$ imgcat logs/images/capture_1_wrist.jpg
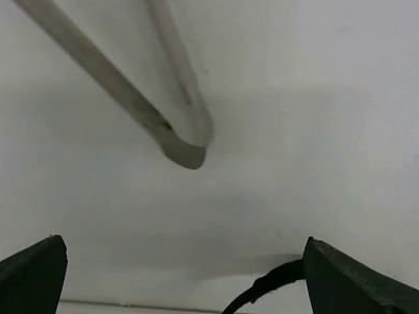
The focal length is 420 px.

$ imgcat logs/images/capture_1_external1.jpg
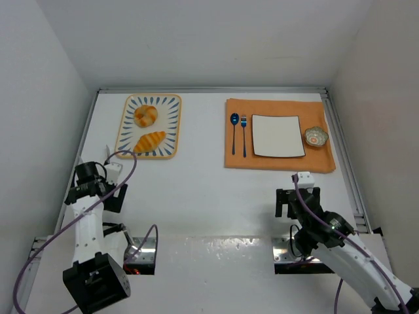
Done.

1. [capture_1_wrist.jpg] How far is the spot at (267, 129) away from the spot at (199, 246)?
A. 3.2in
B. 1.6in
A. 3.2in
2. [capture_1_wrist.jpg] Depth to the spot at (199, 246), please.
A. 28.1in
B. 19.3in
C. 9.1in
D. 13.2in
C. 9.1in
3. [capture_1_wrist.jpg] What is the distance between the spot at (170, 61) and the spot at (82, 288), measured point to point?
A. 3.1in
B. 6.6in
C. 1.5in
B. 6.6in
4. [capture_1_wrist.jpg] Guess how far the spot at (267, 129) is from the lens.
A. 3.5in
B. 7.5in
B. 7.5in
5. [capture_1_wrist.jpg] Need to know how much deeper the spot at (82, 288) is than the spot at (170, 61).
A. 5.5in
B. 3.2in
B. 3.2in
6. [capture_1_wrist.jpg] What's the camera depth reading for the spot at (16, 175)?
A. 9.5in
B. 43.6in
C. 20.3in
A. 9.5in
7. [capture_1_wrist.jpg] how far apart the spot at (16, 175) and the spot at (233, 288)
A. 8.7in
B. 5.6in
B. 5.6in
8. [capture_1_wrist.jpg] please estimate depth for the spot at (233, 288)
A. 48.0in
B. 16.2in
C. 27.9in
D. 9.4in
D. 9.4in
